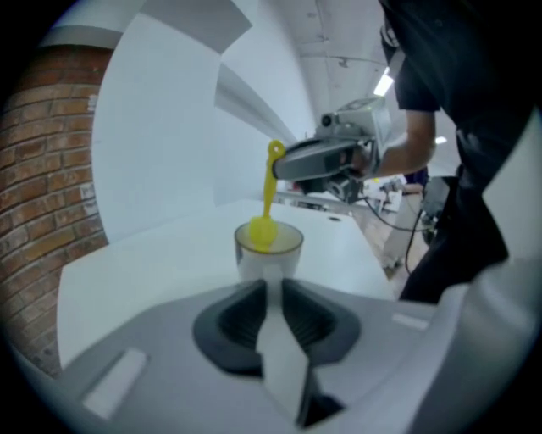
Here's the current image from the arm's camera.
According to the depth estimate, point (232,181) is 881 millimeters from the camera.
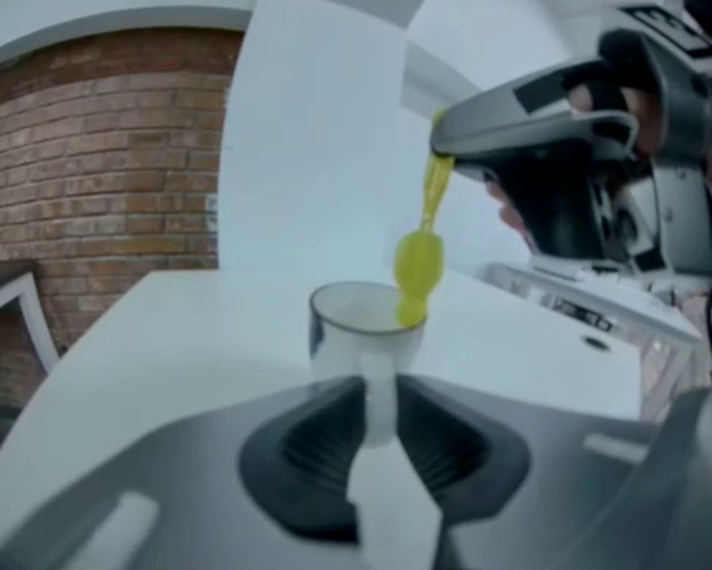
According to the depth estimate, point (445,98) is 684 millimeters from the camera.
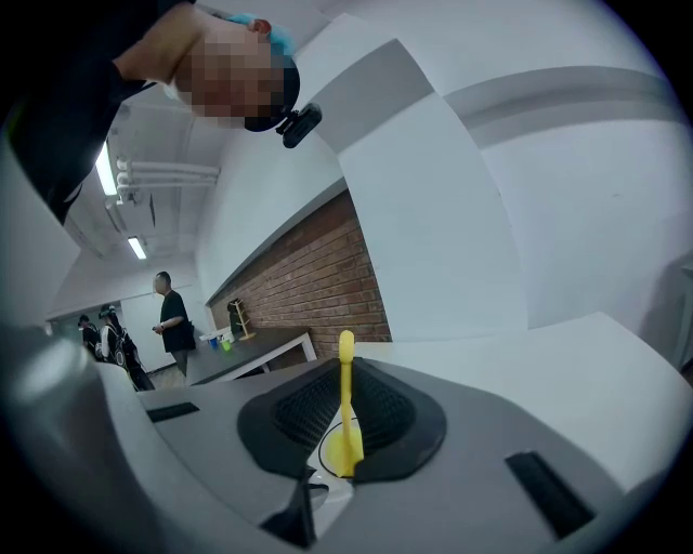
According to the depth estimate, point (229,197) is 1333 millimeters from the camera.
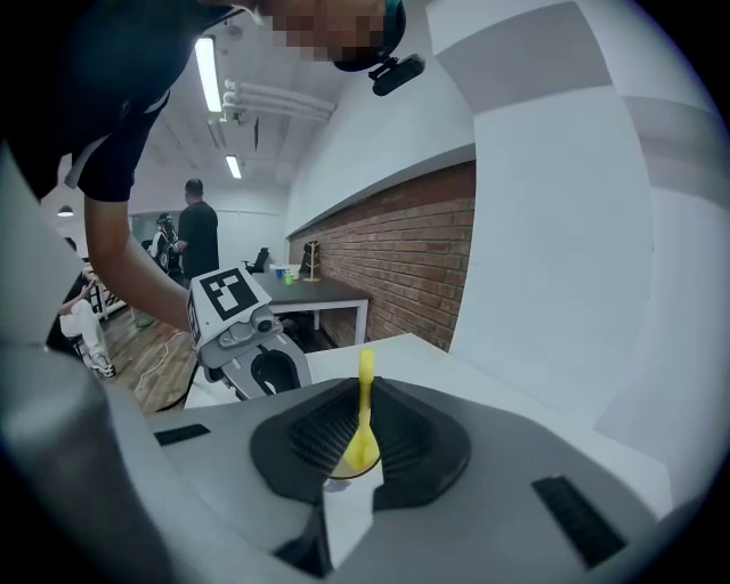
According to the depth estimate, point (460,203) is 584 millimeters from the camera.
